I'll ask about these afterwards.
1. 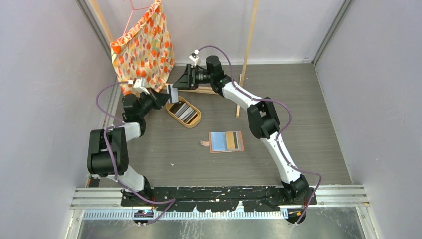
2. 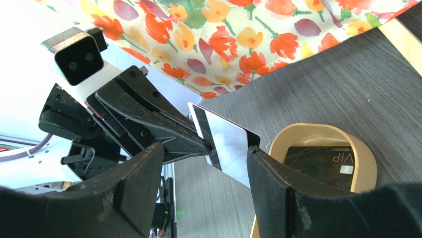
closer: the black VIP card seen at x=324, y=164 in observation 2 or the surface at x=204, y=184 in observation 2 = the black VIP card seen at x=324, y=164 in observation 2
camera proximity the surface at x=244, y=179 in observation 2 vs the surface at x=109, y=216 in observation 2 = the surface at x=109, y=216 in observation 2
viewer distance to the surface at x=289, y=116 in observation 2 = 30.8 cm
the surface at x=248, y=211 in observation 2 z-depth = 32.7 cm
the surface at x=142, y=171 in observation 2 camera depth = 10.1 cm
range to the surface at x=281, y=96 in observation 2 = 33.1 cm
